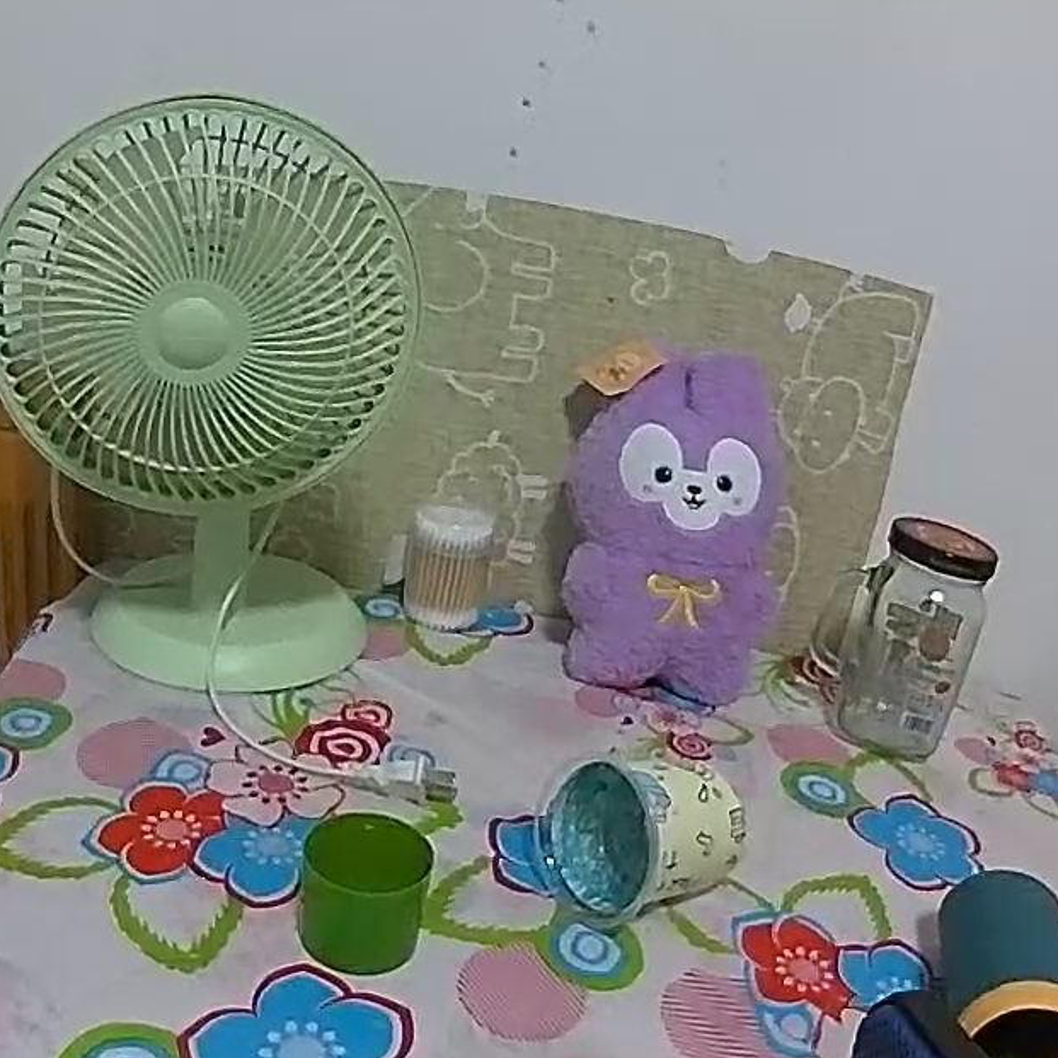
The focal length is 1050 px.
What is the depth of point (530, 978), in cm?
42.3
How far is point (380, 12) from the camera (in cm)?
57.5
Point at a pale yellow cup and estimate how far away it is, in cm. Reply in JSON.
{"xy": [639, 835], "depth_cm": 45.0}
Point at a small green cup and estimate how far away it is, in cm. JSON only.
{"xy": [363, 893], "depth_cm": 39.4}
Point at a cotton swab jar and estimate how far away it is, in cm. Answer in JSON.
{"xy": [454, 564], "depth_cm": 69.8}
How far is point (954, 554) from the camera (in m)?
0.57
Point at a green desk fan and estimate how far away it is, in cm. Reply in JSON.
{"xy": [207, 380], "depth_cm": 48.0}
